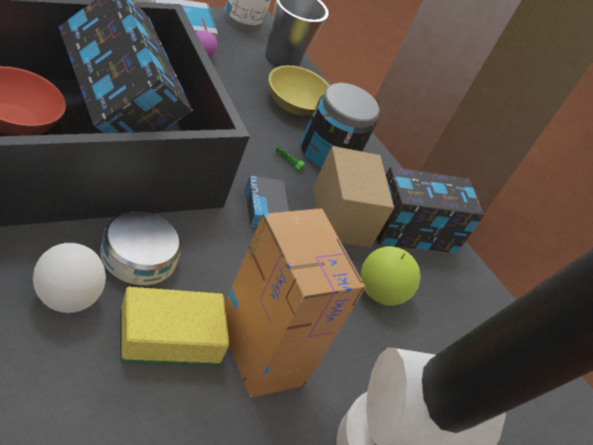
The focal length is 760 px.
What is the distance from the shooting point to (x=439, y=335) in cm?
92.1

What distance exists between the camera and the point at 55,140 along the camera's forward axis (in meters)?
0.765

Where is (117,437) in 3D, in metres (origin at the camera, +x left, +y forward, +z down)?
(0.166, 0.702, 0.198)

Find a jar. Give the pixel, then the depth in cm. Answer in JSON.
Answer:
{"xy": [339, 122], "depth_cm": 100.8}

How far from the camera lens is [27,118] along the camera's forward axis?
0.924 metres

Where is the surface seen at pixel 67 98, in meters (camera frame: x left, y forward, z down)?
(0.299, 0.990, -0.161)

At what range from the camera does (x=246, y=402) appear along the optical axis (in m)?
0.771

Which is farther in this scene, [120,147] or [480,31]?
[480,31]

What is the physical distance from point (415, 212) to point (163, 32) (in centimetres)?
41.4

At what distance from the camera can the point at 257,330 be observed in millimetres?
747

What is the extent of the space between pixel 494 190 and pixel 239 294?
6.147 feet

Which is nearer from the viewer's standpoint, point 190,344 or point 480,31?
point 190,344

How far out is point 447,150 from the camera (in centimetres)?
209.2

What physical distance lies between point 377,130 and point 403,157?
0.404 ft

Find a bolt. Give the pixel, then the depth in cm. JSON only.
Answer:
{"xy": [290, 158], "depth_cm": 104.5}

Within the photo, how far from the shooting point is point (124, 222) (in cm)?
83.5

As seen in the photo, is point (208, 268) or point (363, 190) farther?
point (363, 190)

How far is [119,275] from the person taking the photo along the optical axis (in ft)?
2.672

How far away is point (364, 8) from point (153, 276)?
2.818 meters
